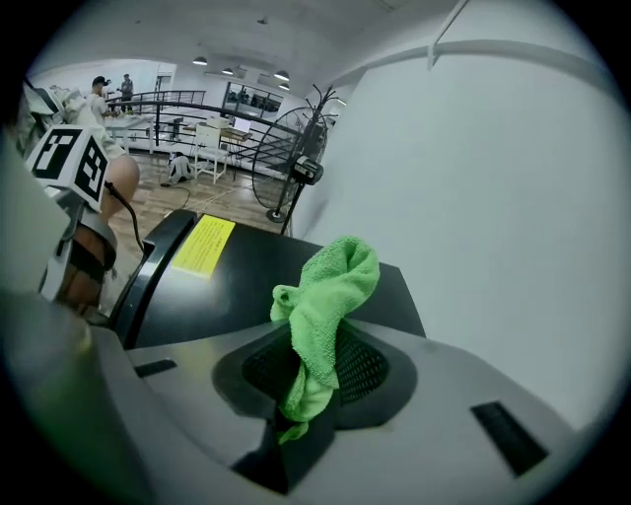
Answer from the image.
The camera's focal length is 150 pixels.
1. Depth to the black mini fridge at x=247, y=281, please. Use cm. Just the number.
13.5
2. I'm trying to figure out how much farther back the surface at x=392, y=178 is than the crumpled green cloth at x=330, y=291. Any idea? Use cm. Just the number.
50.6
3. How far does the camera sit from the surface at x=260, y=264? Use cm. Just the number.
15.2
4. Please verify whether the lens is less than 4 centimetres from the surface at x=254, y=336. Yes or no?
no
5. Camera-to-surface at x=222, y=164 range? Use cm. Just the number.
223.4
